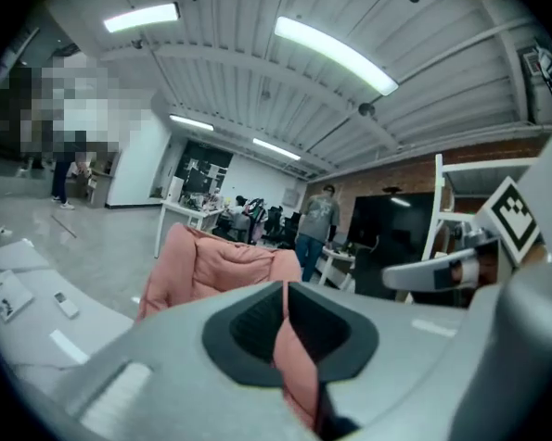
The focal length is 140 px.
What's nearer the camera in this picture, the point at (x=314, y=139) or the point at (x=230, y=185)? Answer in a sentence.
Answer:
Pretty sure it's the point at (x=314, y=139).
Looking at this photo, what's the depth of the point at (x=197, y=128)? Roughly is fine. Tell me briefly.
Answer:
3.3 m from the camera.
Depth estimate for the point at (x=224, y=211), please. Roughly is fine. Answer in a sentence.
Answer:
It's 2.8 m away.
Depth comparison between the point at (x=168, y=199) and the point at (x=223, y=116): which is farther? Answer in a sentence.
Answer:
I think the point at (x=223, y=116).
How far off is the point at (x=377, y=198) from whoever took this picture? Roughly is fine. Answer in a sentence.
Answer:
I'd say 1.6 m.
